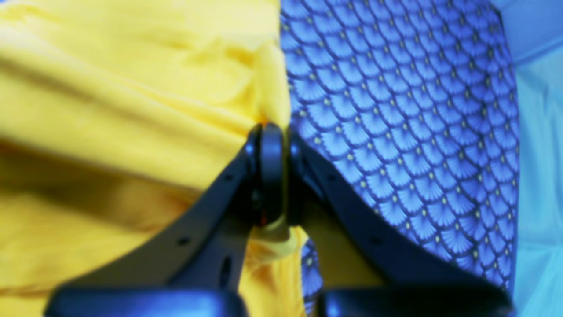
Hey, which is nearer the camera, the spot at (361, 108) or the spot at (116, 179)?
The spot at (116, 179).
What depth does the camera see the spot at (484, 271) at?
9.8 in.
Q: distance between the spot at (376, 148) and the spot at (484, 271)?
6.9 in.
How far does the camera sit from the spot at (341, 141)?
9.0 in.
Estimate the distance from the camera to the spot at (416, 189).
9.7 in.
The spot at (548, 70) — depth?
14.8 in.
what depth is the spot at (376, 148) at
9.5 in.
Could you work out the distance between the spot at (548, 70) and the spot at (341, 141)?
16.4 in.
